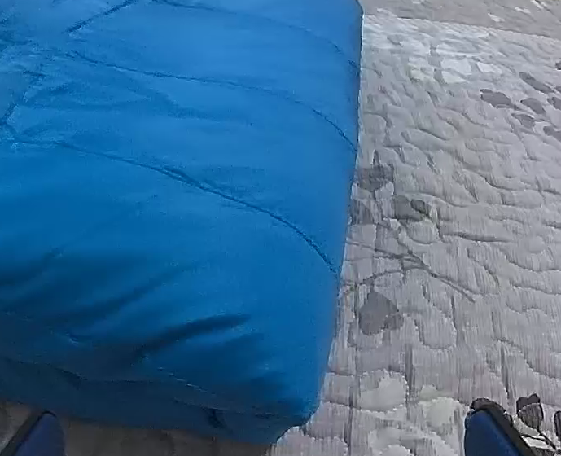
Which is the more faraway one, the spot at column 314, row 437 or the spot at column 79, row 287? spot at column 314, row 437
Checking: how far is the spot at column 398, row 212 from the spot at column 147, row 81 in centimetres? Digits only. 15.5
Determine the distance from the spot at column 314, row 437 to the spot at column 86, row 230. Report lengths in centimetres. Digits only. 12.4
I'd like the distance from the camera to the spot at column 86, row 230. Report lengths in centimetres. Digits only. 14.2
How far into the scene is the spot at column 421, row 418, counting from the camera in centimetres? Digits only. 19.8
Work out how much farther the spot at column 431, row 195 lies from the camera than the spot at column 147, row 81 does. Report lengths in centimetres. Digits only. 9.1
